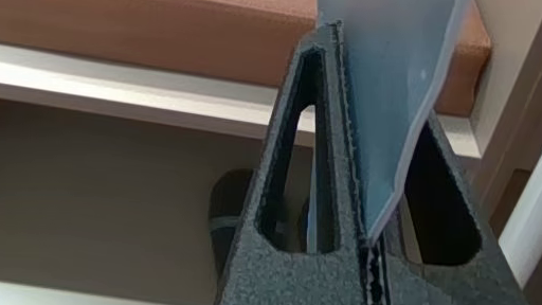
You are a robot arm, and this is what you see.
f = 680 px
Not the pixel distance, the real one: how far is pixel (x=119, y=286) from pixel (x=109, y=55)?
roughly 0.357 m

Not the pixel distance, the real one: how far is pixel (x=0, y=231) from pixel (x=533, y=104)?
roughly 0.676 m

Not the pixel distance, the real one: how far is pixel (x=221, y=146) from pixel (x=196, y=150)?
roughly 0.041 m

Can you tell how far pixel (x=53, y=293) is from the camera?
Depth: 0.852 m.

What's the distance from my viewpoint to pixel (x=221, y=146)?
That's 1.067 m.

Compare the depth of pixel (x=119, y=286) and pixel (x=109, y=55); which is closer to the camera?
Pixel (x=109, y=55) is nearer.

Is the camera more than 0.6 m away from pixel (x=0, y=231)?
Yes.

